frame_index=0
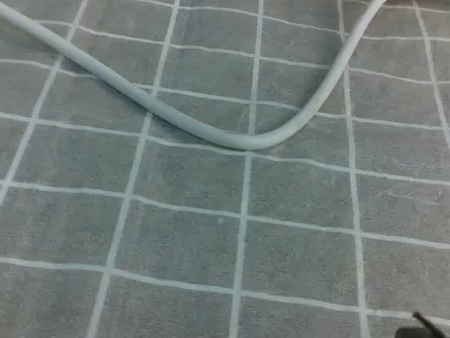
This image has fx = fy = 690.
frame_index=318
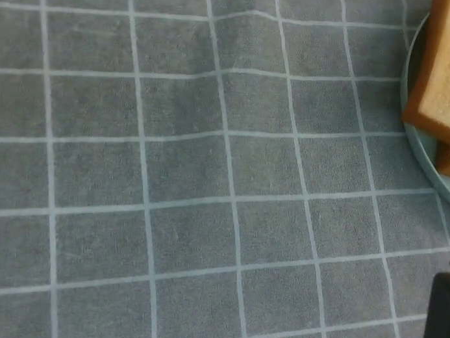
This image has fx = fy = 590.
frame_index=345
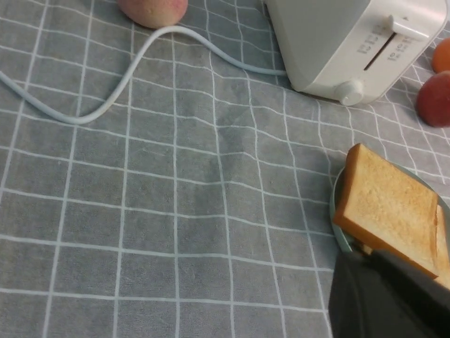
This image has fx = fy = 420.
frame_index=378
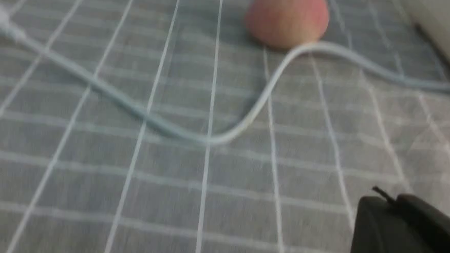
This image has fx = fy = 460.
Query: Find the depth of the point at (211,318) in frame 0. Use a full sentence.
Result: The distance between the lens and the point at (211,318) in frame 0 is 23.1 cm.
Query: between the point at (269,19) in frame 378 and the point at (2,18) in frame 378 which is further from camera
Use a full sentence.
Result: Of the point at (269,19) in frame 378 and the point at (2,18) in frame 378, the one farther from the camera is the point at (269,19) in frame 378.
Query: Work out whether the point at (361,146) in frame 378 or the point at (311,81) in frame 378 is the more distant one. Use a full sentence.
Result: Given the point at (361,146) in frame 378 and the point at (311,81) in frame 378, the farther one from the lens is the point at (311,81) in frame 378.
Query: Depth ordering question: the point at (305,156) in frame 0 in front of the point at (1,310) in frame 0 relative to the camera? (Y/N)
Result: N
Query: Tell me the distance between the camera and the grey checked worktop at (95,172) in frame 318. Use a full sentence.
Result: The camera sees the grey checked worktop at (95,172) in frame 318 at a depth of 30.2 cm.
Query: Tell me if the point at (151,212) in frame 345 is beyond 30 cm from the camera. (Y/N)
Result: Y
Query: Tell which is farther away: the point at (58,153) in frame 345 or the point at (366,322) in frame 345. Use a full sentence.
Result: Between the point at (366,322) in frame 345 and the point at (58,153) in frame 345, the one that lies farther from the camera is the point at (58,153) in frame 345.
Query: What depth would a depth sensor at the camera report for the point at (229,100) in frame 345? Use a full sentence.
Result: From where the picture was taken, the point at (229,100) in frame 345 is about 49.0 cm away.
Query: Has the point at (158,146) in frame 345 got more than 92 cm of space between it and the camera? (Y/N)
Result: N
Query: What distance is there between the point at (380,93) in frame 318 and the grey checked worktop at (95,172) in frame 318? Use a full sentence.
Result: Measured point to point, the point at (380,93) in frame 318 and the grey checked worktop at (95,172) in frame 318 are 18.7 cm apart.
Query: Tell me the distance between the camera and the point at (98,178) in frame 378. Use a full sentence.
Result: The distance between the lens and the point at (98,178) in frame 378 is 26.6 cm.
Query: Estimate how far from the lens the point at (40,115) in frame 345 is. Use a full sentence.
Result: From the lens, the point at (40,115) in frame 345 is about 35.8 cm away.
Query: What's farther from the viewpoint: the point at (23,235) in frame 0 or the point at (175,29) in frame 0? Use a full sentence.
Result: Depth comparison of the point at (23,235) in frame 0 and the point at (175,29) in frame 0: the farther is the point at (175,29) in frame 0.
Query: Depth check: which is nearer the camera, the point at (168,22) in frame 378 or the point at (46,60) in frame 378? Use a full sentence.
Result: Between the point at (168,22) in frame 378 and the point at (46,60) in frame 378, the one more in the foreground is the point at (46,60) in frame 378.
